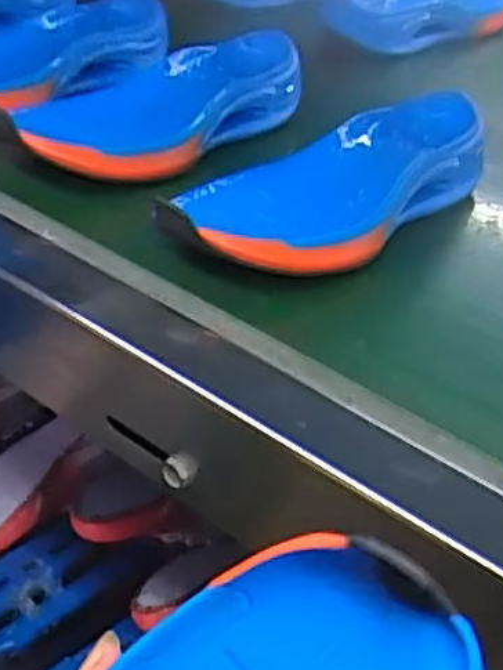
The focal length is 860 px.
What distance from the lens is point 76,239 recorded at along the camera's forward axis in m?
0.496

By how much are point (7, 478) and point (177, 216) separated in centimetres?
50.9

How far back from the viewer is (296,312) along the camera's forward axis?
0.447m

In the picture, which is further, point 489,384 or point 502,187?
point 502,187

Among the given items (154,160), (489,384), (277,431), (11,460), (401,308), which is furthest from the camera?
(11,460)

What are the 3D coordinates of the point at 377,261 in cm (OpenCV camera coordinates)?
(7.1, -4.0, 48.8)

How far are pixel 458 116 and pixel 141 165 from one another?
203 mm

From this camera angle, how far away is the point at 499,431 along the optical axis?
1.203ft

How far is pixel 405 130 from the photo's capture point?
0.573m

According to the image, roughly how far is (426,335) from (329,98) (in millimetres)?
414

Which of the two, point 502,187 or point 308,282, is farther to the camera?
point 502,187

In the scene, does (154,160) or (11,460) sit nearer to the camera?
(154,160)

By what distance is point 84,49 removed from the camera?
0.687 m

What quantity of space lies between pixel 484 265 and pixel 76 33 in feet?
1.249

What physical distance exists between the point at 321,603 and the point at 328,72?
2.090 ft

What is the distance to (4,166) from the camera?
579 millimetres

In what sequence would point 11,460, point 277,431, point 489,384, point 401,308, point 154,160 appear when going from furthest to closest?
point 11,460 > point 154,160 > point 401,308 > point 489,384 > point 277,431

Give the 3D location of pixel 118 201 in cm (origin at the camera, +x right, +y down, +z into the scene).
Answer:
(-8.0, -7.9, 55.1)

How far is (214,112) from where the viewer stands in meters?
0.588

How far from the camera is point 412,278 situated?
18.60 inches

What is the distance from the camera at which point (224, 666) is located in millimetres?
222

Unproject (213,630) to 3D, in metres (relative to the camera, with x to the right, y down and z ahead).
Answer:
(-0.011, 0.080, 0.226)

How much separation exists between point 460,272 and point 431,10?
0.406 metres
